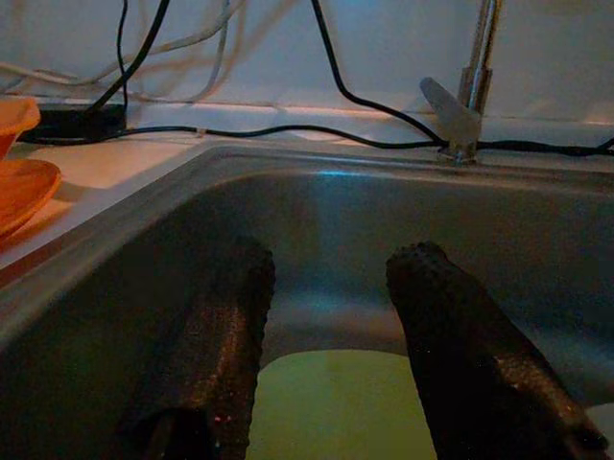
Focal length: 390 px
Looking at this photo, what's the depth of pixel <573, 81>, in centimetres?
38.9 cm.
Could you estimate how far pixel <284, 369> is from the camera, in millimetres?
I'd estimate 343 mm.
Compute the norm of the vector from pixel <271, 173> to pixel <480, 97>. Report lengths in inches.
Looks like 8.2 in.
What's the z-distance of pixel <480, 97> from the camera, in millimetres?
The depth is 361 mm.
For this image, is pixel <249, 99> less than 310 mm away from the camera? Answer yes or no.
No
